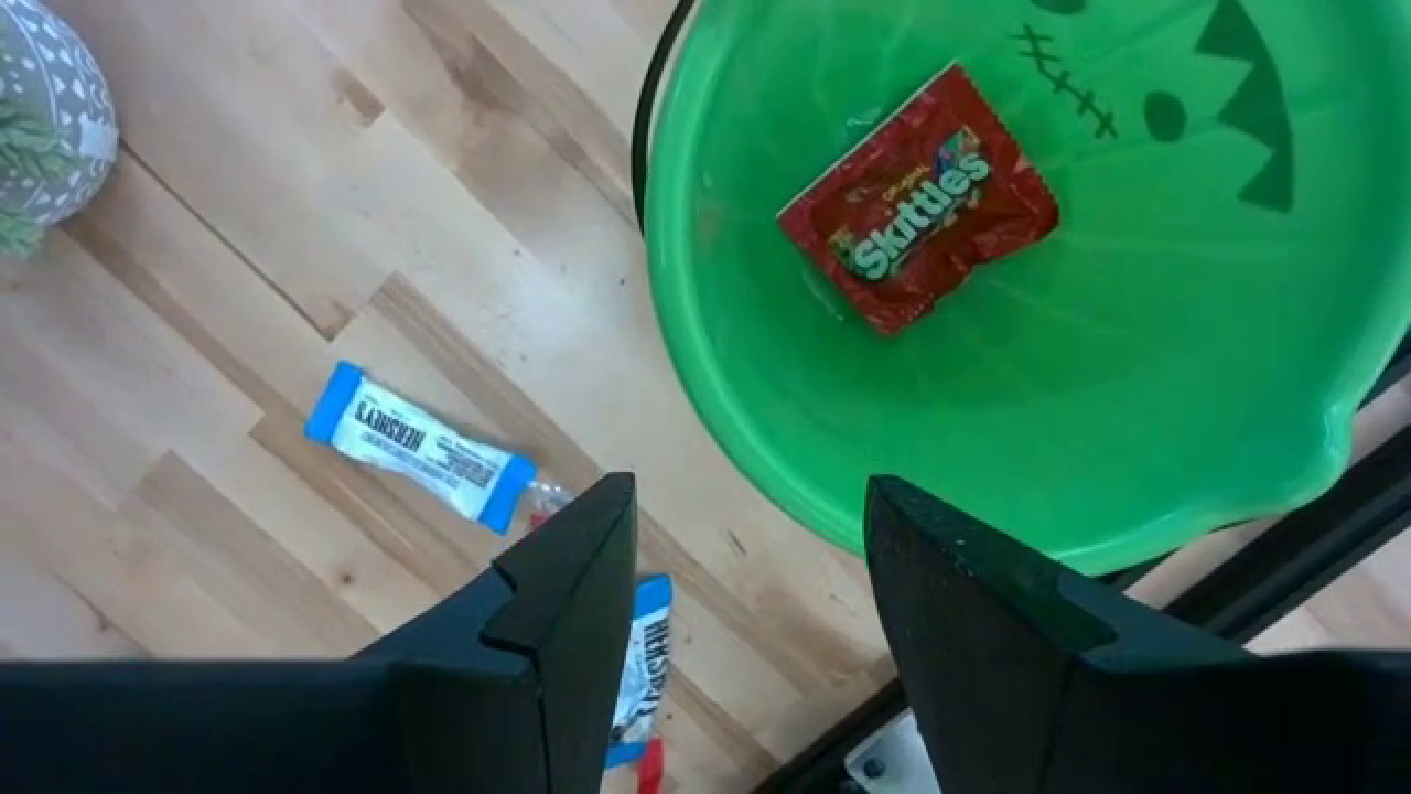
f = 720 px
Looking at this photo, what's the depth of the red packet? I'd say 264 mm.
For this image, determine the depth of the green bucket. Depth: 211 mm.
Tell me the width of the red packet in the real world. Looks like 80 mm.
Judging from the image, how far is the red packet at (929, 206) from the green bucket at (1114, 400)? Roughly 96 mm.
